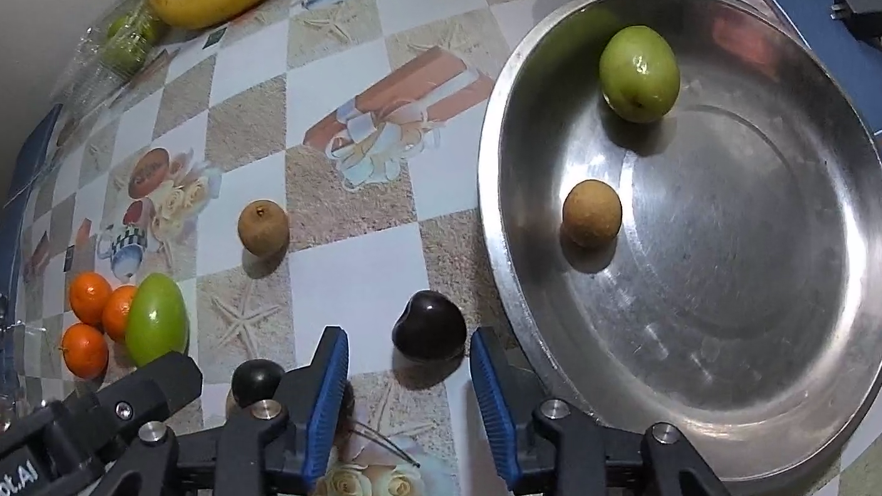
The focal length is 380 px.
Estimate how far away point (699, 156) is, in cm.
13.8
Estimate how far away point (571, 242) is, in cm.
14.4
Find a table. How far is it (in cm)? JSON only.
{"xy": [357, 285], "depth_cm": 16.7}
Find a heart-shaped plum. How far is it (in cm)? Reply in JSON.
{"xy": [429, 325], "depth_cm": 13.2}
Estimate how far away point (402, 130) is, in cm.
18.3
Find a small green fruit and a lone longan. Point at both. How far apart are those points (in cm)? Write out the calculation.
Small green fruit: pixel (639, 72), depth ≈ 12.6 cm
Lone longan: pixel (263, 228), depth ≈ 16.6 cm
Difference in the image plane ≈ 17.3 cm
Depth difference = 16.6 − 12.6 = 4.0 cm
Straight-line distance = √(difference in the image plane² + depth difference²) = √(17.3² + 4.0²) = 17.8 cm
